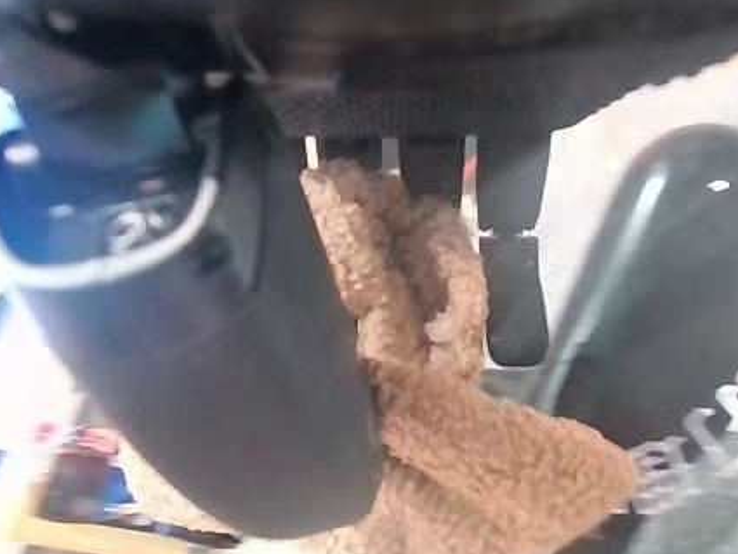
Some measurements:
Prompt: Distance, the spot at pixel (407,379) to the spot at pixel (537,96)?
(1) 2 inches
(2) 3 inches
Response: (1)

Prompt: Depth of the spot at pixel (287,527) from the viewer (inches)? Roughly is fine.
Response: 3 inches

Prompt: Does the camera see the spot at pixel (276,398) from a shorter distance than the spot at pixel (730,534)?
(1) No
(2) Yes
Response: (2)

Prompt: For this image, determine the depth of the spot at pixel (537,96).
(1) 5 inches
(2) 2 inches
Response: (2)

